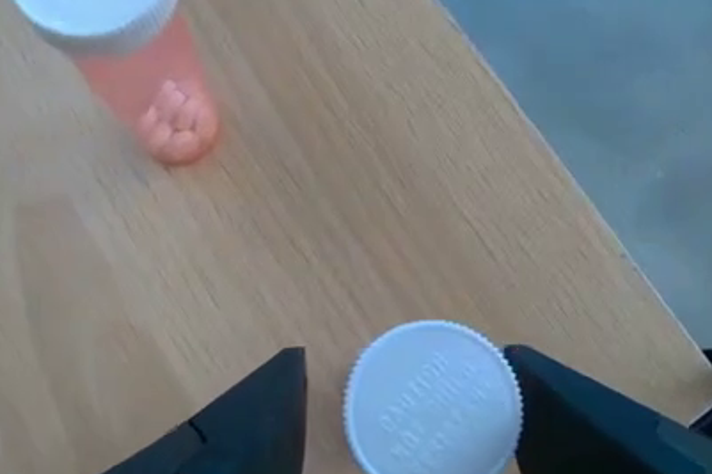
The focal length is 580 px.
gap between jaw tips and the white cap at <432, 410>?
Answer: About 0.9 in.
